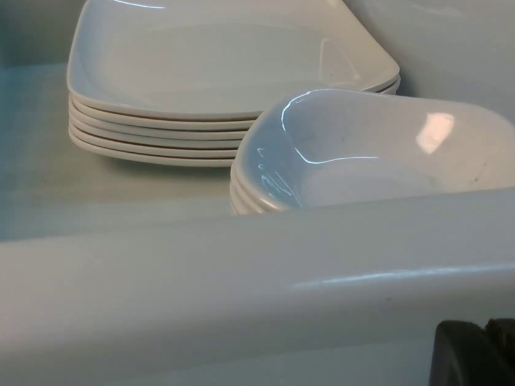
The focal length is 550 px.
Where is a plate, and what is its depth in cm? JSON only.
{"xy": [196, 57], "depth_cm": 46.3}
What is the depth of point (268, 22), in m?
0.52
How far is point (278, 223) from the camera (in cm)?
13.0
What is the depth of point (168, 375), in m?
0.12
